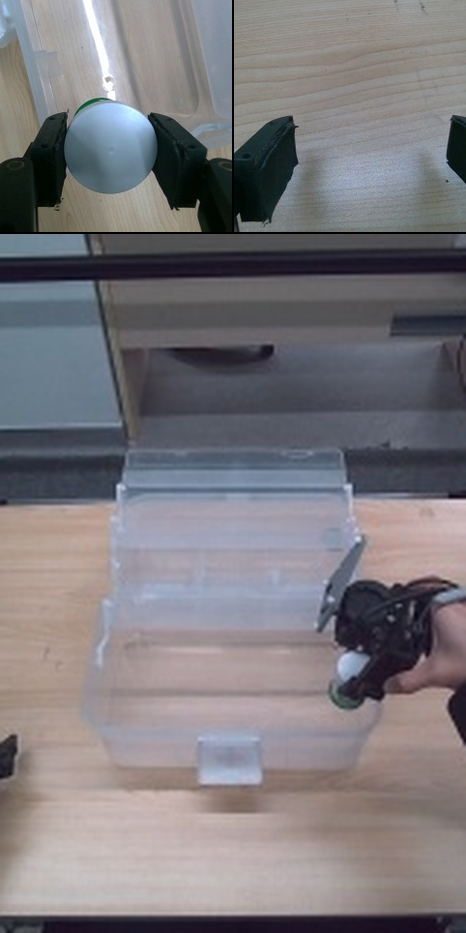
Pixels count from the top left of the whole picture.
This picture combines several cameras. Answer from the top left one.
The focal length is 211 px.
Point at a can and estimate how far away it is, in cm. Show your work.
Location: (109, 148)
Edges: (93, 190), (127, 105)
Apparent size = sqrt((127 - 93)^2 + (190 - 105)^2) = 92 px
Real size: about 4.0 cm
Distance = focal length * real size / apparent size = 211 * 4.0 / 92 = 9.2 cm
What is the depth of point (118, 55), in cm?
25.1
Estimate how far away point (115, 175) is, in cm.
9.1
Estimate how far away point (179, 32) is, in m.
0.257
